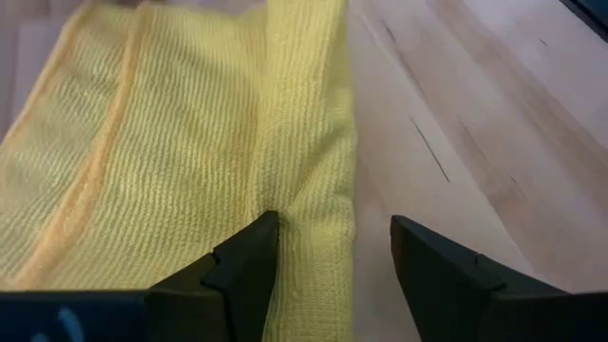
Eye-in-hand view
**How far left/right must the TCP travel to sit in line with the yellow towel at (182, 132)? Reply in plain English.**
Just about 6.1 cm to the left.

**How far should the end effector advance along its axis to be level with the yellow towel? Reply in plain English.**
2.7 cm forward.

